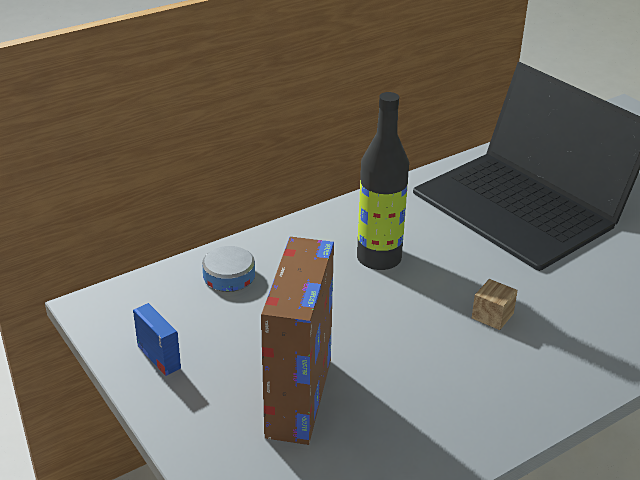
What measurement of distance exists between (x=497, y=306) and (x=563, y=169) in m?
0.420

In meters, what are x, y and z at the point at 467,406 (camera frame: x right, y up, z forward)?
(0.206, -0.233, 1.346)

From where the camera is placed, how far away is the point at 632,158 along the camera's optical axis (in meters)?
1.657

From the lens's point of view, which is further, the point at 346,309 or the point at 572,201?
the point at 572,201

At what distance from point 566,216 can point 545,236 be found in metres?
0.078

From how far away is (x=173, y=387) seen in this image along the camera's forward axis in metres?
1.368

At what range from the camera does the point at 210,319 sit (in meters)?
1.489

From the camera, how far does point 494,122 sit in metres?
2.454

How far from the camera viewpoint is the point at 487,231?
1.670m

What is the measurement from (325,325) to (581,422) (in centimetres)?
37.8

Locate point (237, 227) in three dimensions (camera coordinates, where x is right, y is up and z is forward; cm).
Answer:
(-18.3, 2.8, 213.3)

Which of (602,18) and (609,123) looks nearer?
(609,123)

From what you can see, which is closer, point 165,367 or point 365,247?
point 165,367

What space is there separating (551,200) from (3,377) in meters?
1.590

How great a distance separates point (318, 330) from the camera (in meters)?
1.239

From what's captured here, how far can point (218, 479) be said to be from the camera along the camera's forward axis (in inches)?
48.64

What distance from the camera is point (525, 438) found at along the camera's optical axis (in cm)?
130.0
